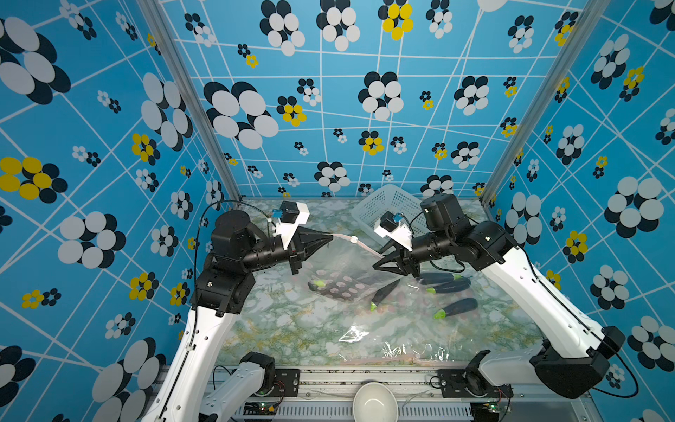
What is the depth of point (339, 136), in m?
1.032
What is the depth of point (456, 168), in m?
1.134
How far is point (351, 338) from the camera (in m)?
0.832
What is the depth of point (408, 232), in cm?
55.0
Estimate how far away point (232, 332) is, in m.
0.847
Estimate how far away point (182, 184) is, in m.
0.877
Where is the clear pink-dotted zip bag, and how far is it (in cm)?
(458, 317), 86.9 cm
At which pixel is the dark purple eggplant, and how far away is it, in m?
(457, 286), 0.910 m
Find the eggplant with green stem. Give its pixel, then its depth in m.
(466, 304), 0.889 m
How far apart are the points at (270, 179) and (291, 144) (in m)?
0.216
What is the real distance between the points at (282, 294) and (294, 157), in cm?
56.0
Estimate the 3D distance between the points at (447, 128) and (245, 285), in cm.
91.9
